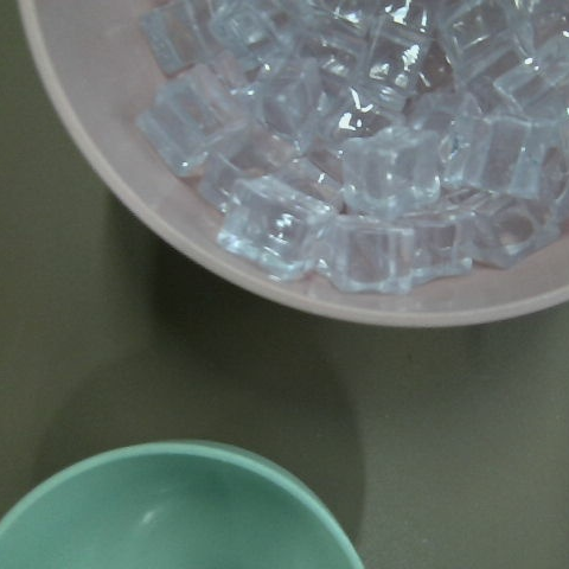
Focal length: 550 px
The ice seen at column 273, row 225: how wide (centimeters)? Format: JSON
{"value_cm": 2.5}
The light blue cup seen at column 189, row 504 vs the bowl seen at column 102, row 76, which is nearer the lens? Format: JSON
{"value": "bowl"}
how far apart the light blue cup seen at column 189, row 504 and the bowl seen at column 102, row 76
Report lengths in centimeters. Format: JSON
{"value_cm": 16.8}
